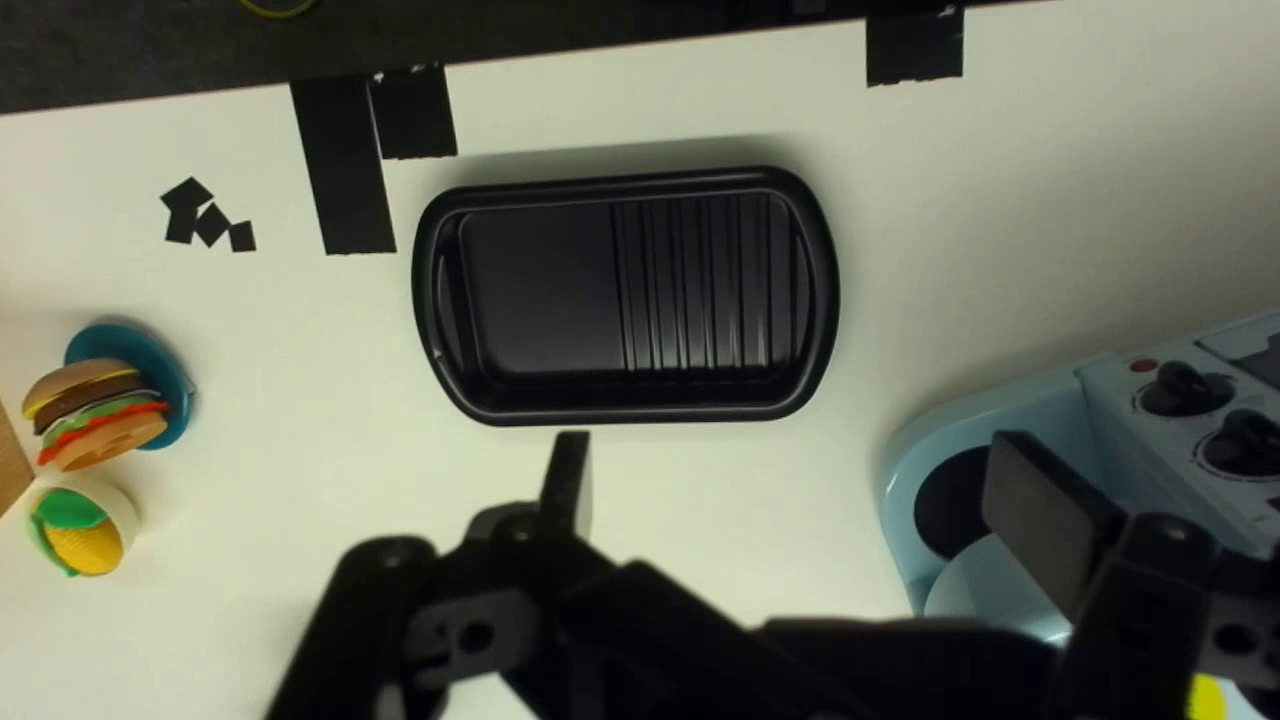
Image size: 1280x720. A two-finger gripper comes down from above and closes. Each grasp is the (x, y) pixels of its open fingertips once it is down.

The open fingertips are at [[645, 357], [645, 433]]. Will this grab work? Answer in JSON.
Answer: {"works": true}

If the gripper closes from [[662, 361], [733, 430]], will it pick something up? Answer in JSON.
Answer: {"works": true}

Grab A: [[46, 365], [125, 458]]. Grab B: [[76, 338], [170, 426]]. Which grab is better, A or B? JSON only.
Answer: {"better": "A", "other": "slips"}

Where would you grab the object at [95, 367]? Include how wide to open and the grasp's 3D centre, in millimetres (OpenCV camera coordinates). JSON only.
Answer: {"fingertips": [[40, 364], [133, 453]], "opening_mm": 83, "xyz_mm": [-386, 34, 510]}

